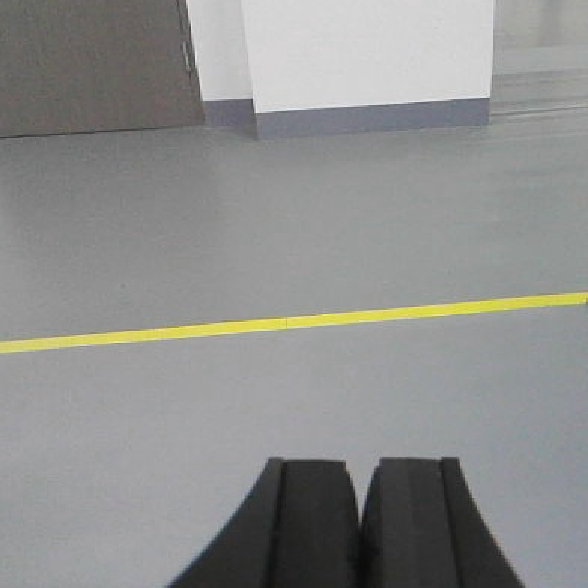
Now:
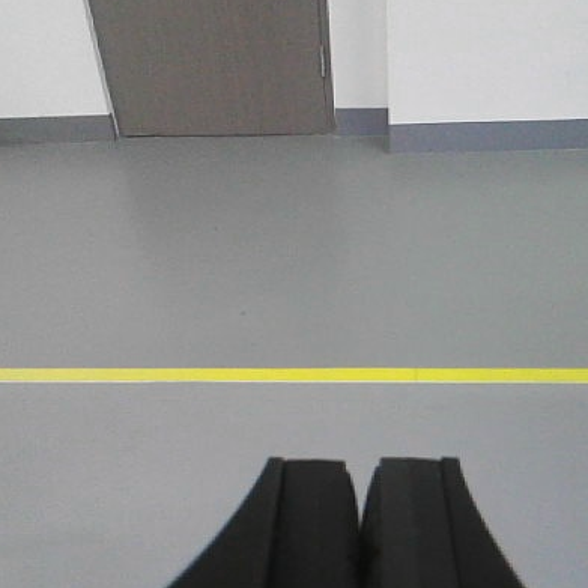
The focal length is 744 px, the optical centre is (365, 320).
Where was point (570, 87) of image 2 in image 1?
[415, 73]
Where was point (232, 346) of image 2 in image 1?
[116, 315]
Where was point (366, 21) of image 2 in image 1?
[224, 18]
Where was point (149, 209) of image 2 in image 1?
[25, 204]
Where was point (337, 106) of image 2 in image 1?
[204, 99]
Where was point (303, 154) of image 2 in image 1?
[174, 145]
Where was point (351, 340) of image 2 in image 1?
[227, 300]
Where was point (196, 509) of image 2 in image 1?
[92, 446]
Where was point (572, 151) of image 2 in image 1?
[422, 130]
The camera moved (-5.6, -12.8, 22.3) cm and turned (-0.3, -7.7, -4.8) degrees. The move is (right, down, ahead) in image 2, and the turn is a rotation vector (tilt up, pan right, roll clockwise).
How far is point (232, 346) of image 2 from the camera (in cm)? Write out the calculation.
Same point in image 1: (116, 315)
Lens distortion: small
Without the rotation = (116, 315) rotated by (0.3, 7.7, 4.8) degrees = (224, 295)
Parallax in y = 295 − 346 = -51 px
Pixels from centre = 295 − 320 = -25 px
Depth = (focal length × move down − pixels from centre × move ahead) ÷ parallax = (744 × (-12.8) − (-25) × 22.3) ÷ (-51) = (-9523.2 − (-557.5)) ÷ (-51) = -8965.7 ÷ (-51) = 175.8 cm
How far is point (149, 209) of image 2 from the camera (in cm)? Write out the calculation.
Same point in image 1: (25, 204)
Lens distortion: small
Without the rotation = (25, 204) rotated by (0.3, 7.7, 4.8) degrees = (149, 183)
Parallax in y = 183 − 209 = -26 px
Pixels from centre = 183 − 320 = -137 px
Depth = (focal length × move down − pixels from centre × move ahead) ÷ parallax = (744 × (-12.8) − (-137) × 22.3) ÷ (-26) = (-9523.2 − (-3055.1)) ÷ (-26) = -6468.1 ÷ (-26) = 248.8 cm
